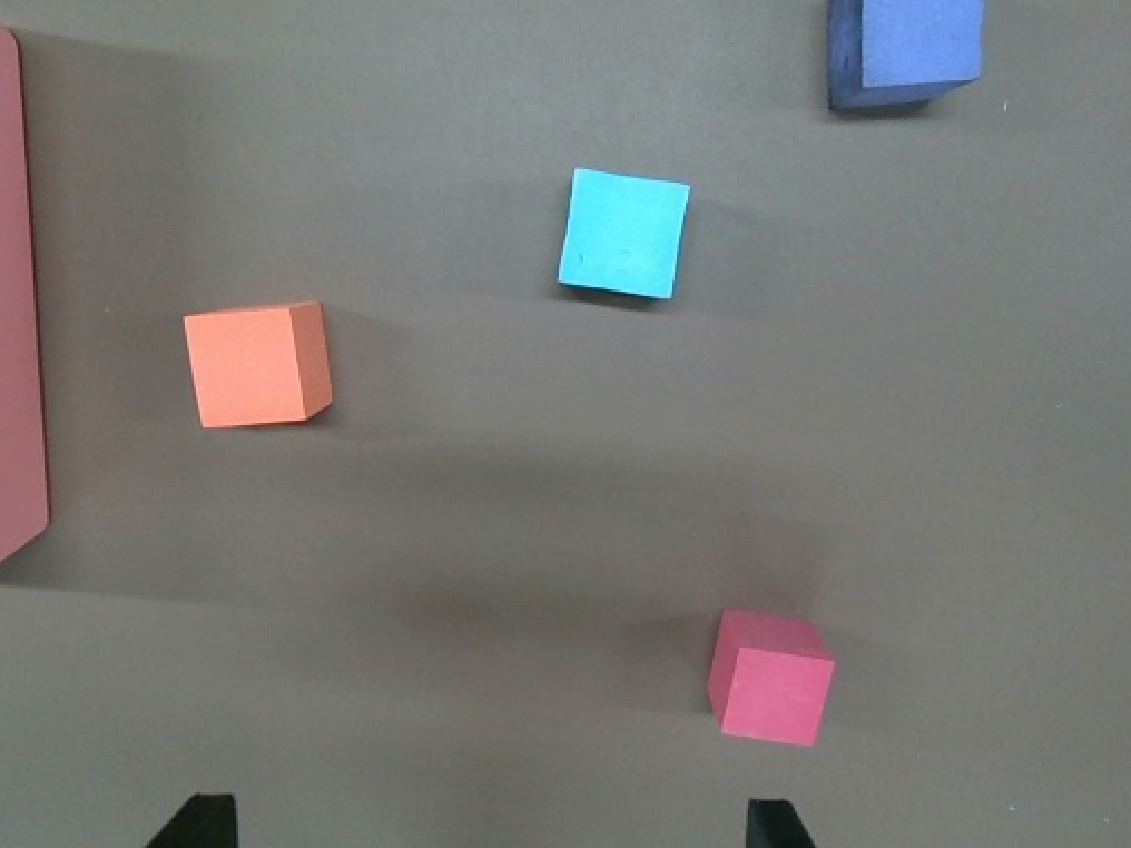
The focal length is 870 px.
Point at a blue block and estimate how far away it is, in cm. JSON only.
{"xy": [907, 16], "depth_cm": 41.9}
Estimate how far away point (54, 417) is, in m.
0.54
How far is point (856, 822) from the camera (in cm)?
60.8
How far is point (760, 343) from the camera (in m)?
0.52
